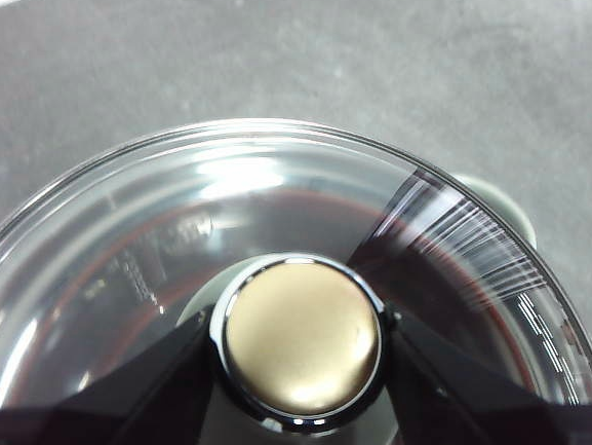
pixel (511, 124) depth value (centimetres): 44.9
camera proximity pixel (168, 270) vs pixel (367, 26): pixel (168, 270)
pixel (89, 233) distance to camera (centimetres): 19.1
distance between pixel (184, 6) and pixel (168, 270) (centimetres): 40.3
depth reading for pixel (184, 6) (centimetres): 51.0
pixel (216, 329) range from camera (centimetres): 11.3
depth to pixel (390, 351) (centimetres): 12.4
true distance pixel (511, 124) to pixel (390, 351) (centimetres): 39.5
